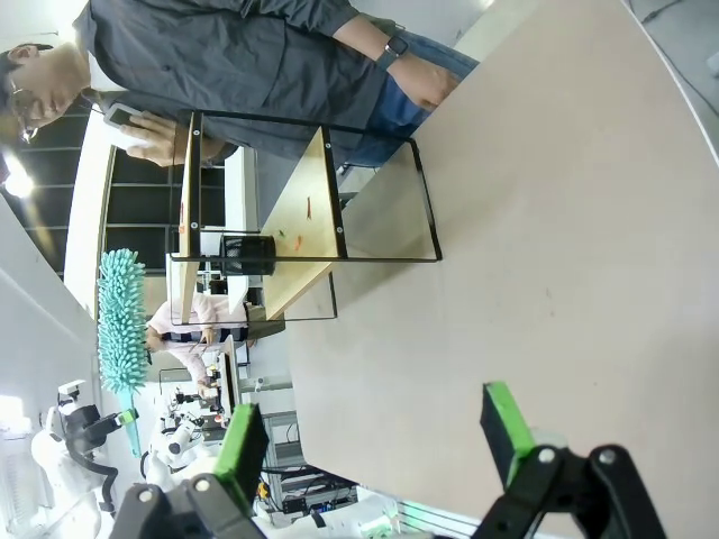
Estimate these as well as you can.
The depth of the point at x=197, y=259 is 418 mm.
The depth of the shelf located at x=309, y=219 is 580 mm.
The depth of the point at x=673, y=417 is 263 mm.
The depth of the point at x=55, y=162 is 4284 mm.
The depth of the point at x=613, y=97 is 310 mm.
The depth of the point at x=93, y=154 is 4650 mm.
